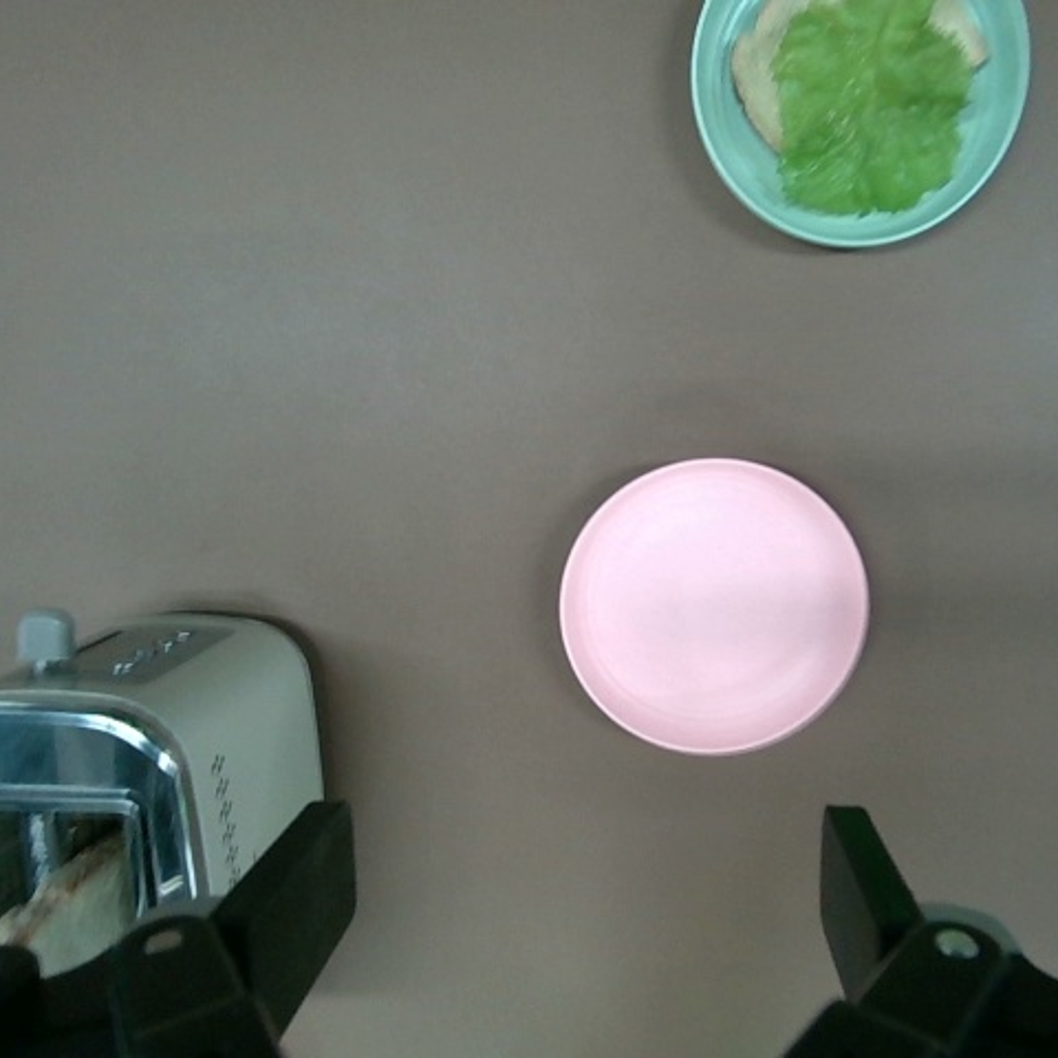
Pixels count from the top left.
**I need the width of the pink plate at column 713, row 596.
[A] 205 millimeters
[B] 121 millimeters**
[A] 205 millimeters

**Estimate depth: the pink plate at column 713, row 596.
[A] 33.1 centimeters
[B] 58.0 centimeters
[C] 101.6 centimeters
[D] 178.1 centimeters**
[B] 58.0 centimeters

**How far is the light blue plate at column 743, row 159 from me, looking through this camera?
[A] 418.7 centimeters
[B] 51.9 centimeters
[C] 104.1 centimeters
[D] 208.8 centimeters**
[B] 51.9 centimeters

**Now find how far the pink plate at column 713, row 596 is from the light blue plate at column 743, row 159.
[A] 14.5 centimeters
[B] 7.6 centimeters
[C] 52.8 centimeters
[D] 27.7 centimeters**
[D] 27.7 centimeters

